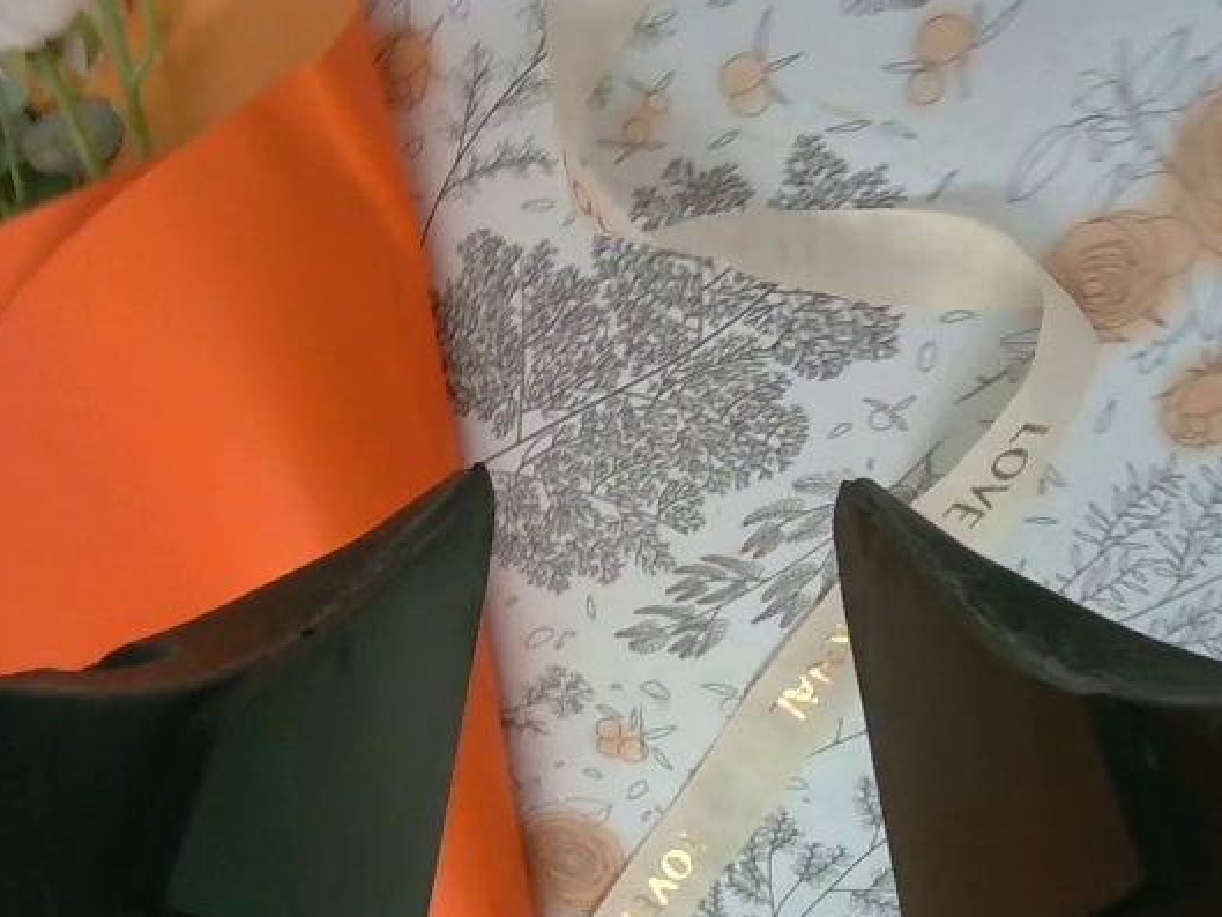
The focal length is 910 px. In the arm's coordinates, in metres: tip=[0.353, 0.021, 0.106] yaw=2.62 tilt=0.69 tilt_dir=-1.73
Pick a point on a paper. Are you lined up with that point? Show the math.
Paper: pixel (160, 430)
Where the gripper would land, going straight down: (767, 371)
Gap right in the picture ≈ -0.151 m
Gap up in the picture ≈ -0.015 m
Picture right, in the arm's axes = (cos(yaw), sin(yaw)) = (cos(2.62), sin(2.62)) = (-0.867, 0.498)
Picture up, in the arm's axes = (-sin(yaw), cos(yaw)) = (-0.498, -0.867)
Move = gap right × picture right + gap up × picture up = -0.151 × (-0.867, 0.498) + (-0.015) × (-0.498, -0.867) = (0.138, -0.062) m
Goal = tip + move = (0.353, 0.021) + (0.138, -0.062) = (0.491, -0.041) m
Length of the move = √(0.138² + (-0.062)²) = 0.151 m
Lined up (within 0.02 m)? 0.151 ≥ 0.02, so no
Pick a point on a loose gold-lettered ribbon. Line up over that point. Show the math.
Loose gold-lettered ribbon: pixel (899, 255)
Where the gripper would land, going straight down: (767, 371)
Gap right in the picture ≈ 0.032 m
Gap up in the picture ≈ 0.032 m
Picture right, in the arm's axes = (cos(yaw), sin(yaw)) = (cos(2.62), sin(2.62)) = (-0.867, 0.498)
Picture up, in the arm's axes = (-sin(yaw), cos(yaw)) = (-0.498, -0.867)
Move = gap right × picture right + gap up × picture up = 0.032 × (-0.867, 0.498) + 0.032 × (-0.498, -0.867) = (-0.044, -0.012) m
Goal = tip + move = (0.353, 0.021) + (-0.044, -0.012) = (0.309, 0.009) m
Length of the move = √((-0.044)² + (-0.012)²) = 0.046 m
Lined up to begin with (within 0.02 m)? 0.046 ≥ 0.02, so no
